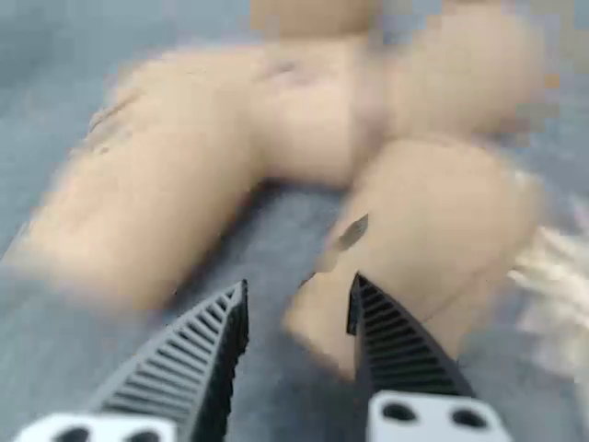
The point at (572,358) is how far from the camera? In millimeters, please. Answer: 144 mm
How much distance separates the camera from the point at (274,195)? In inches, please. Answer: 6.6 in
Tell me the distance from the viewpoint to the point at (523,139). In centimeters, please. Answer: 17.9 cm
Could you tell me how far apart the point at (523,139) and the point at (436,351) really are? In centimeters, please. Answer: 12.7 cm
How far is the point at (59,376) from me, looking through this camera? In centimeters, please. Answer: 14.1 cm
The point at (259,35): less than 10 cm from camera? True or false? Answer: false
